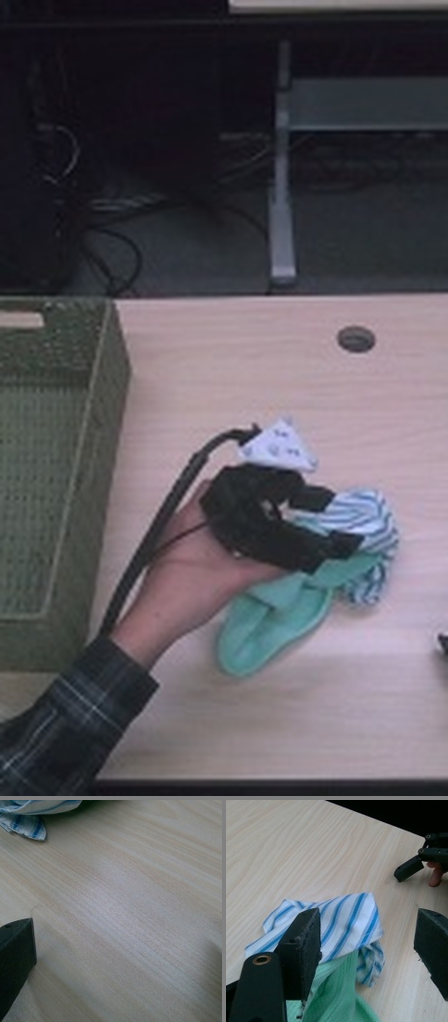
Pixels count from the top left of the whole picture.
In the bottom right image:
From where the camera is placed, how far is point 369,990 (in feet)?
0.640

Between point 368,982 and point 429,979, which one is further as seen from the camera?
point 429,979

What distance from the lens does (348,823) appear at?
0.360m

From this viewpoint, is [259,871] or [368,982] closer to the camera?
[368,982]

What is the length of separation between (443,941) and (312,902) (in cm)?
18.9

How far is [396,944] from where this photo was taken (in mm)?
228

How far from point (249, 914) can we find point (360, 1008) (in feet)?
0.510

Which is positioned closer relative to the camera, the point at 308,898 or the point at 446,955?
the point at 446,955

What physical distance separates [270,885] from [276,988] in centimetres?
22.0

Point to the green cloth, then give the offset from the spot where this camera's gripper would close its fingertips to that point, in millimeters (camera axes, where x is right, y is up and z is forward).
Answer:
(337, 994), offset (-17, -66, 65)

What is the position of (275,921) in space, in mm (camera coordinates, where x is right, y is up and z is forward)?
(-65, -11, 220)

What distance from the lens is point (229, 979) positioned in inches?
7.47

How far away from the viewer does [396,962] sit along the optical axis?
0.705ft

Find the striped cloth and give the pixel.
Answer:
(340, 922)

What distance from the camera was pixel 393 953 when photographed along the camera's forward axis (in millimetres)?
220

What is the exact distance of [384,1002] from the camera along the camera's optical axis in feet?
0.623

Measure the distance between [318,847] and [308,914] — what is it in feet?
0.786

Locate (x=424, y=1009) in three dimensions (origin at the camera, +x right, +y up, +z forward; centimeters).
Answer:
(8.5, -9.6, 18.9)

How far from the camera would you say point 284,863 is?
0.938ft
